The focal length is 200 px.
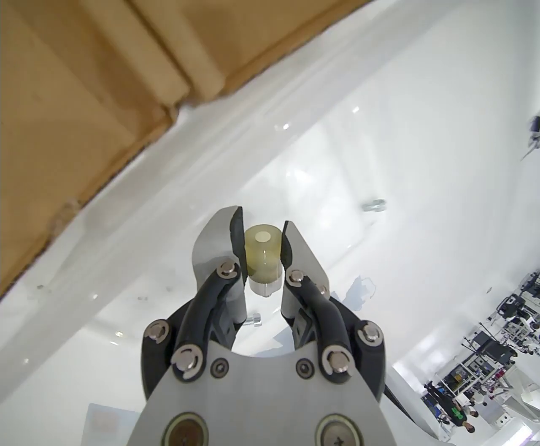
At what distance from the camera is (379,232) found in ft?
0.74

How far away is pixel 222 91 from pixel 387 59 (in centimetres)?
15.6

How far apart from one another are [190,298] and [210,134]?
131 millimetres

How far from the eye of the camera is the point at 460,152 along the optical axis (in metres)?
0.22

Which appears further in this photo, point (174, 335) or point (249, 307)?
point (249, 307)

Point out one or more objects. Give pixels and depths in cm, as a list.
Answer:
- small yellowish translucent cylinder [262,255]: 12.0 cm

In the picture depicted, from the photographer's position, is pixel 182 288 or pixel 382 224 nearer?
pixel 182 288

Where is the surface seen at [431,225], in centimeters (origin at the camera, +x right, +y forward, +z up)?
(22.6, 26.1, 0.3)

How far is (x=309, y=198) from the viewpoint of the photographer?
17.3 centimetres

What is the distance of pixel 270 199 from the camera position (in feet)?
0.52

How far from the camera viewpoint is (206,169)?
132 millimetres

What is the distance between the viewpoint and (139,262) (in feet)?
0.46

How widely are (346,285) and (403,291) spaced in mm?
149

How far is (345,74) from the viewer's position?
137 mm

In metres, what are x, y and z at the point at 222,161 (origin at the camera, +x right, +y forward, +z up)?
(-0.026, 0.134, 0.044)

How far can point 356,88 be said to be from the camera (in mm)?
144

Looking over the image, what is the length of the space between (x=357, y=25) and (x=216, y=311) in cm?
18.9

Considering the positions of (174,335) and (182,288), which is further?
(182,288)
